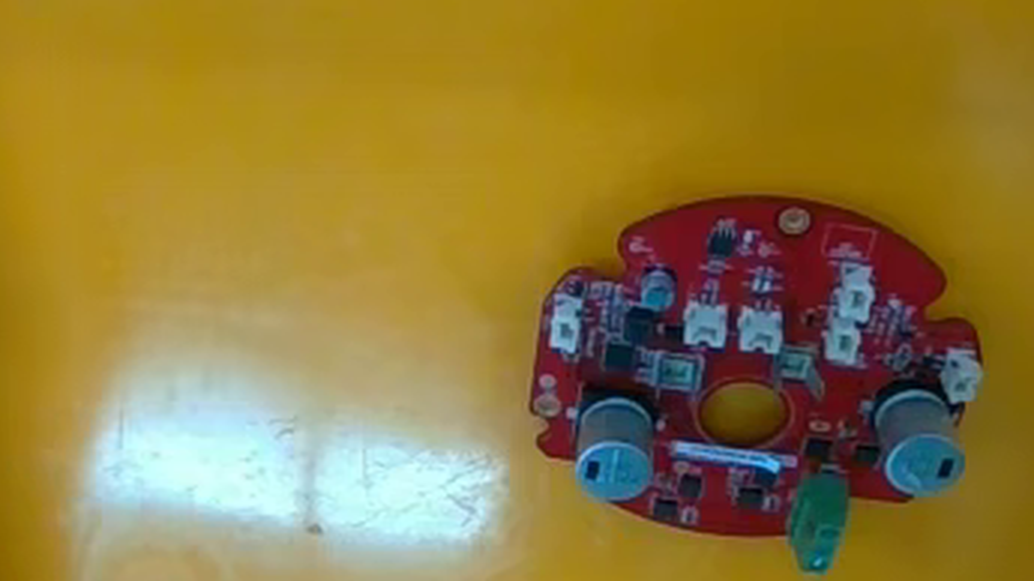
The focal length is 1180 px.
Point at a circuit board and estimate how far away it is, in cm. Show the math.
Location: (831, 318)
Endpoints: (537, 342), (974, 390)
Span in pixels = √((974 - 537)² + (390 - 342)²) = 440 px
Actual span ≈ 9.1 cm
Distance = focal length · actual span / span in pixels = 1180 · 9.1 / 440 = 24.4 cm
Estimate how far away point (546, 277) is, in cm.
24.8
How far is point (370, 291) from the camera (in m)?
0.251
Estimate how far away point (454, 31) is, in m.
0.229
